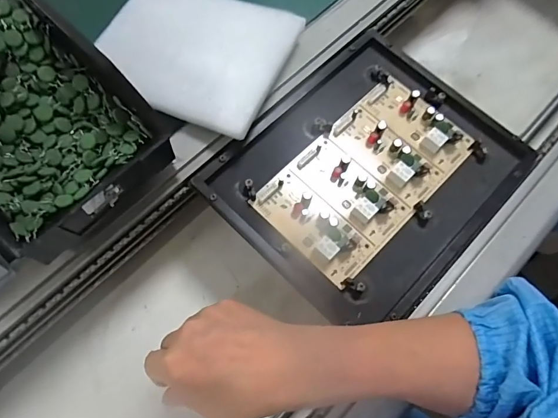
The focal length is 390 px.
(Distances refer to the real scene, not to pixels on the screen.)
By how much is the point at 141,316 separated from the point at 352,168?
0.940ft

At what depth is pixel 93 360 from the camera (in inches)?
16.04

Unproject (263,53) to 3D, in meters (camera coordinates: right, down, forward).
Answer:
(-0.017, -0.159, 0.411)

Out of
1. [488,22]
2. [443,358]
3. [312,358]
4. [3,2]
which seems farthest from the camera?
[488,22]

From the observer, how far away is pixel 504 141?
1.404 ft

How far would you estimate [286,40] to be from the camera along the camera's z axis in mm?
418

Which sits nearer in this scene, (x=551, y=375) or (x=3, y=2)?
(x=551, y=375)

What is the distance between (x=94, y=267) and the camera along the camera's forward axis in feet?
1.167

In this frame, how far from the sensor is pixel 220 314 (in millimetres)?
277

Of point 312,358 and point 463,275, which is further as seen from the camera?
point 463,275

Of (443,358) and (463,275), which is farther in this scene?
(463,275)

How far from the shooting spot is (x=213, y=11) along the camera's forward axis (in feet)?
1.411

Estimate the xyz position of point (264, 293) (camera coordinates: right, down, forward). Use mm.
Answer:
(-18, 101, 455)

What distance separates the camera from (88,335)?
1.366 feet

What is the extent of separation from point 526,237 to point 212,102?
0.330 meters

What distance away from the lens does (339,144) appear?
1.380ft

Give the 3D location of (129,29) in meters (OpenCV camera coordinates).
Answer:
(-0.158, -0.188, 0.415)

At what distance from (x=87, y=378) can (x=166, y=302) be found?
0.377 feet

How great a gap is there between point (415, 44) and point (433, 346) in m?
0.485

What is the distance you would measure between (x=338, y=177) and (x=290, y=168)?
1.92 inches

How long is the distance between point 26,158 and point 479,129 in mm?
446

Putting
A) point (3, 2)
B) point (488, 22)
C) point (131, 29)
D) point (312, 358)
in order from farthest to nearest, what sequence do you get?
point (488, 22)
point (131, 29)
point (3, 2)
point (312, 358)

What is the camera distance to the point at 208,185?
382 mm
